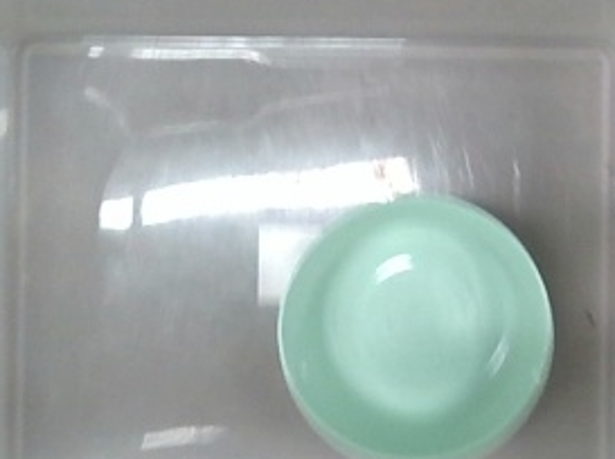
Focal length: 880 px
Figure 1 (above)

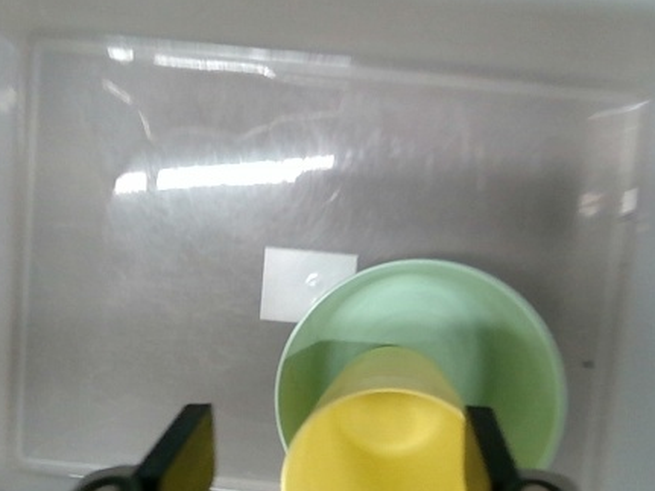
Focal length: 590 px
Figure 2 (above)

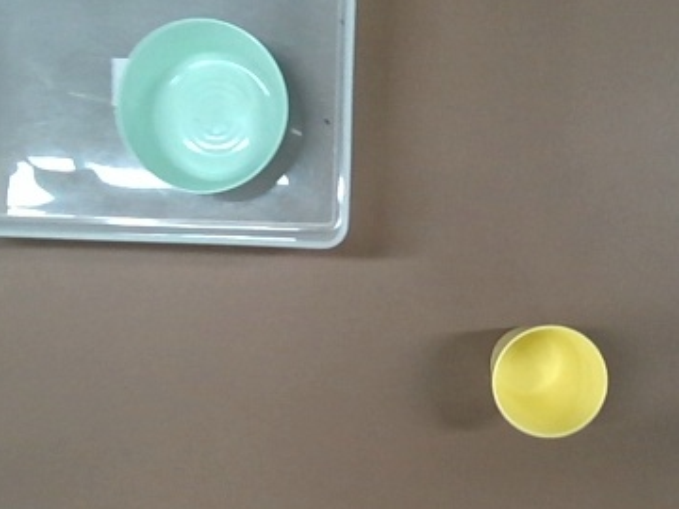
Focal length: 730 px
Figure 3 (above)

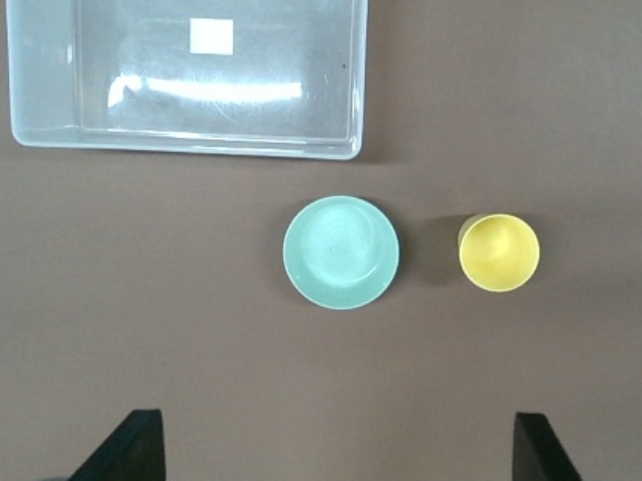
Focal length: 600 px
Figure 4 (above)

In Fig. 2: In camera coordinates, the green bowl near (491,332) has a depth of twenty-eight centimetres.
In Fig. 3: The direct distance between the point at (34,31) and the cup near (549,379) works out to forty-seven centimetres.
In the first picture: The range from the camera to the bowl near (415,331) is forty-three centimetres.
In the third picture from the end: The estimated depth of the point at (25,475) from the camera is thirty-one centimetres.
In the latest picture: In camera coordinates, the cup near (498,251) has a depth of sixty-two centimetres.
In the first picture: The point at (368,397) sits forty-three centimetres from the camera.
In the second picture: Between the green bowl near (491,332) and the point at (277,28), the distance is seventeen centimetres.
